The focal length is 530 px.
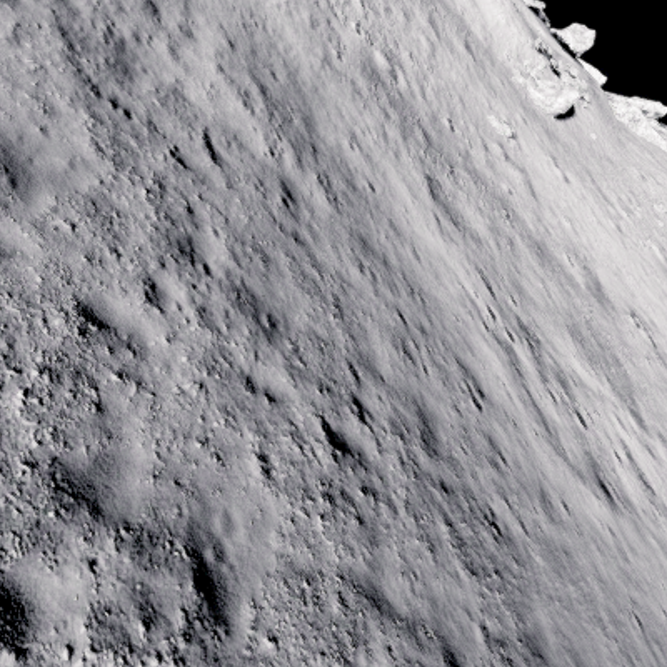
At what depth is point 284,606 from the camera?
6859 millimetres

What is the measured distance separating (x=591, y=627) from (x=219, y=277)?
33.8 ft

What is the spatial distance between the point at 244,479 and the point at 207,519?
767 millimetres

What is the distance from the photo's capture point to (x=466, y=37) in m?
31.2

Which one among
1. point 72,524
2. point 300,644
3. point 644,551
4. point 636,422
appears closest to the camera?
point 72,524

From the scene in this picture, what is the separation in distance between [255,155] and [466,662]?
10.3 m

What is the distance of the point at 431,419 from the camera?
1128 centimetres

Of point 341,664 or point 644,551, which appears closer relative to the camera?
point 341,664

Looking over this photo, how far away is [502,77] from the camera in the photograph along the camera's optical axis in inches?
1282

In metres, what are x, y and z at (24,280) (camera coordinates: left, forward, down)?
(3.63, 6.68, -0.67)

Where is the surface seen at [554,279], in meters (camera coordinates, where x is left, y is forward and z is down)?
(-9.64, 22.22, -2.40)

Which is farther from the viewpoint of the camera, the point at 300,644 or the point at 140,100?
the point at 140,100

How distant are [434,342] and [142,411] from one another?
26.4ft

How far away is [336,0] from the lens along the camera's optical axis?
20.7 m

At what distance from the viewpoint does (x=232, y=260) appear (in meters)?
9.50

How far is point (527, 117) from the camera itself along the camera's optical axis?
3194 centimetres

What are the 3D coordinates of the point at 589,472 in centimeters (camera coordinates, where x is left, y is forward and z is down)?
(-755, 1551, 401)

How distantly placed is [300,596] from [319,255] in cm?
670

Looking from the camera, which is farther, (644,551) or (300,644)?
(644,551)

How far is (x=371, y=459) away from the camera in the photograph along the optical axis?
9.31m

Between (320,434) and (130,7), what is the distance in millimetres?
9779

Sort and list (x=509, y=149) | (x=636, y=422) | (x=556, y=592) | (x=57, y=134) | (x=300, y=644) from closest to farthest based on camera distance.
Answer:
1. (x=300, y=644)
2. (x=57, y=134)
3. (x=556, y=592)
4. (x=636, y=422)
5. (x=509, y=149)

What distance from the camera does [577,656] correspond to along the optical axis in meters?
10.4
